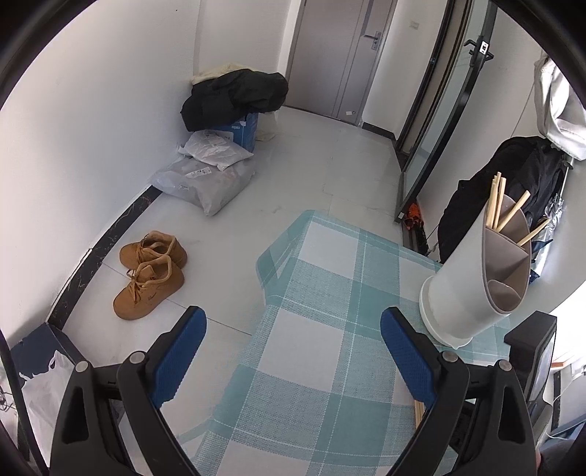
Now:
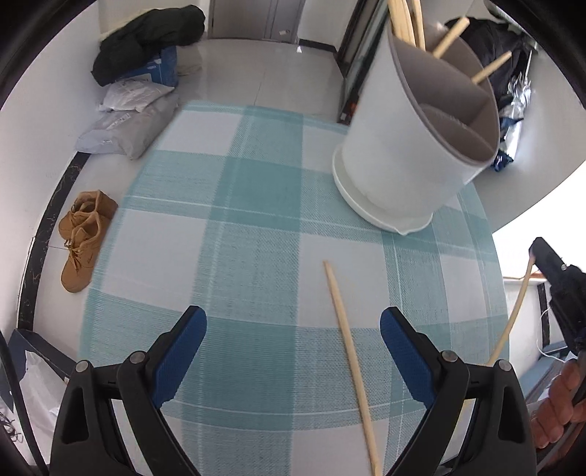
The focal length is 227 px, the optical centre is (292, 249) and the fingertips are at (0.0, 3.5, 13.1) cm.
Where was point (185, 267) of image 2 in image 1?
[328, 362]
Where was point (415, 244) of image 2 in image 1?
[461, 353]
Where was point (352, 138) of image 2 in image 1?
[438, 286]
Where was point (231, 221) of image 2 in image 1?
[359, 334]
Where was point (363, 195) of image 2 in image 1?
[437, 323]
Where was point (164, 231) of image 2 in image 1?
[313, 334]
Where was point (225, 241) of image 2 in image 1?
[355, 348]
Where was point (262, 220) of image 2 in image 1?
[377, 335]
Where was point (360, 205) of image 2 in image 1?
[434, 330]
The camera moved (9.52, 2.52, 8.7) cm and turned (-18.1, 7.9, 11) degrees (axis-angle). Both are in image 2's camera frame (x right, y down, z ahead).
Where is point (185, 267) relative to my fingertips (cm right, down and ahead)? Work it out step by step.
Same point in image 1: (328, 362)
Lens distortion: too large to triangulate
Estimated depth ≈ 14.4 cm
Right of the camera ≈ -7.4 cm
Down from the camera ≈ 1.2 cm
Offset = (right, down, depth) − fingertips = (-7.4, 1.2, 14.4) − (0.0, 3.5, 13.1) = (-7.4, -2.3, 1.3) cm
Is that point where the fingertips would close? no
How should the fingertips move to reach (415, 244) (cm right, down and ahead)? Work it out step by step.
Same point in image 1: (461, 353)
Lens distortion: too large to triangulate
Estimated depth ≈ 19.5 cm
Right of the camera ≈ 11.9 cm
Down from the camera ≈ -0.5 cm
Offset = (right, down, depth) − fingertips = (11.9, -0.5, 19.5) − (0.0, 3.5, 13.1) = (11.9, -4.0, 6.4) cm
Is that point where the fingertips would close? no
